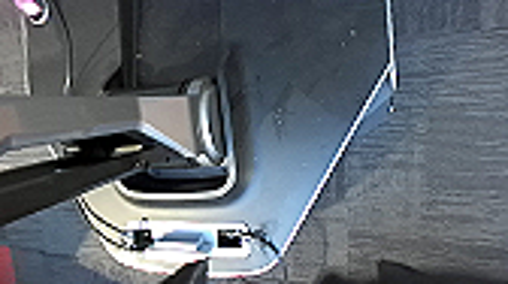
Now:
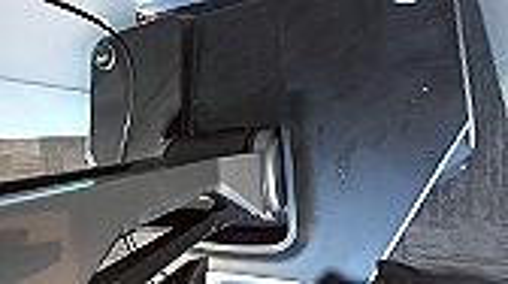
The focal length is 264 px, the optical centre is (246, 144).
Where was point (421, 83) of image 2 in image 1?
[349, 26]
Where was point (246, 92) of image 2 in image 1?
[188, 44]
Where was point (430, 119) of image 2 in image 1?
[357, 62]
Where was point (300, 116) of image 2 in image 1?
[239, 65]
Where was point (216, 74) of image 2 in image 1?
[157, 26]
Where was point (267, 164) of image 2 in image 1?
[201, 109]
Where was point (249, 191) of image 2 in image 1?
[177, 133]
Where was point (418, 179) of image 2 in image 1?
[346, 120]
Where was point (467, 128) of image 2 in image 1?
[388, 71]
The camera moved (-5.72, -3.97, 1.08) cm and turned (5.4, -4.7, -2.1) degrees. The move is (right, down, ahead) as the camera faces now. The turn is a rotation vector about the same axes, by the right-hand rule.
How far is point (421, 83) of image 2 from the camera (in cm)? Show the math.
Same point in image 1: (349, 26)
Lens distortion: small
Without the rotation = (349, 26) rotated by (-5.4, 4.7, 2.1) degrees = (374, 55)
Disparity in x = 374 - 421 = -47 px
Pixels from centre = 374 - 246 = 128 px
Depth = (focal length · move right - pixels from centre · move ahead) / disparity = (264 · (-5.72) - 128 · 1.08) / (-47) = (-1510.08 - 138.24) / (-47) = -1648.32 / (-47) = 35.1 cm
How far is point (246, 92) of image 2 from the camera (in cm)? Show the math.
Same point in image 1: (188, 44)
Lens distortion: small
Without the rotation = (188, 44) rotated by (-5.4, 4.7, 2.1) degrees = (215, 71)
Disparity in x = 215 - 246 = -31 px
Pixels from centre = 215 - 246 = -31 px
Depth = (focal length · move right - pixels from centre · move ahead) / disparity = (264 · (-5.72) - (-31) · 1.08) / (-31) = (-1510.08 - (-33.48)) / (-31) = -1476.6 / (-31) = 47.6 cm
